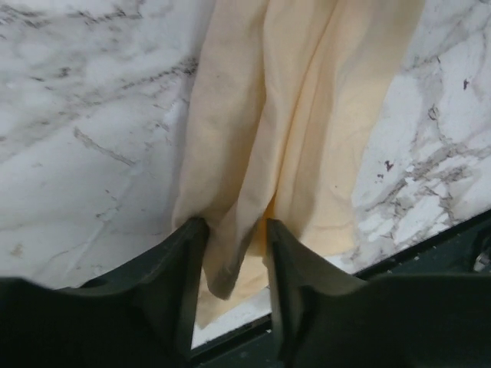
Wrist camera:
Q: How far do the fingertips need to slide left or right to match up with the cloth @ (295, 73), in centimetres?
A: 2.8 cm to the right.
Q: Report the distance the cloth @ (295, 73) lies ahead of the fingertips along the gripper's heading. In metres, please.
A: Approximately 0.044 m.
